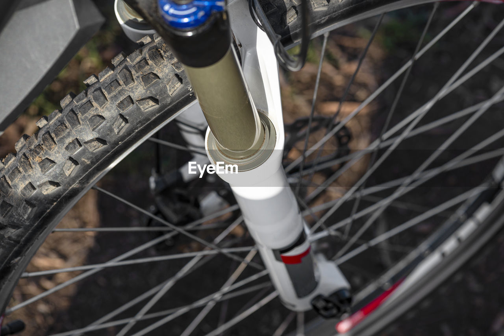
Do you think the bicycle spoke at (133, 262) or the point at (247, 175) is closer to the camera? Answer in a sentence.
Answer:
The closer one is the point at (247, 175).
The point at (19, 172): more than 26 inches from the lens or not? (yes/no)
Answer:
No.
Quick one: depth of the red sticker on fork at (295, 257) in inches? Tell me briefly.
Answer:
About 23.6 inches.
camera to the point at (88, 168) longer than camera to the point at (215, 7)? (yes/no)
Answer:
Yes.
